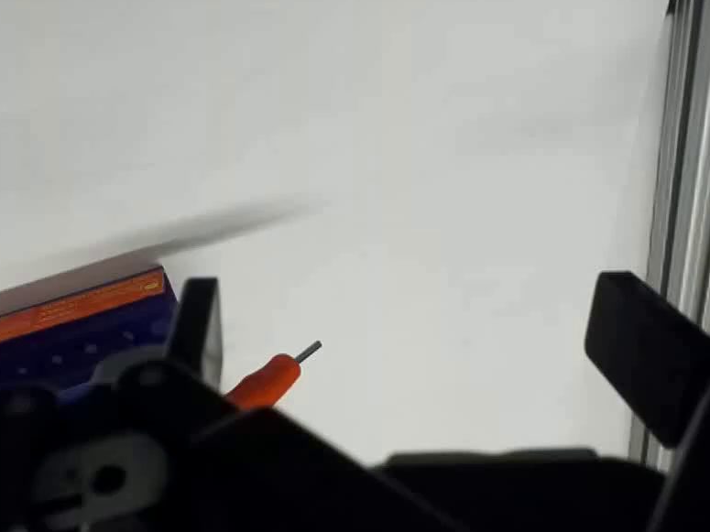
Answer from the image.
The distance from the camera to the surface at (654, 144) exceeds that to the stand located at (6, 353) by 15.3 cm.
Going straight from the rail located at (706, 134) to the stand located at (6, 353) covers 54.3 cm.
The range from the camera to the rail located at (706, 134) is 55.4 cm.
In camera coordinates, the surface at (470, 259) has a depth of 56.2 cm.
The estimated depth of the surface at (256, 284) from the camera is 50.4 cm.
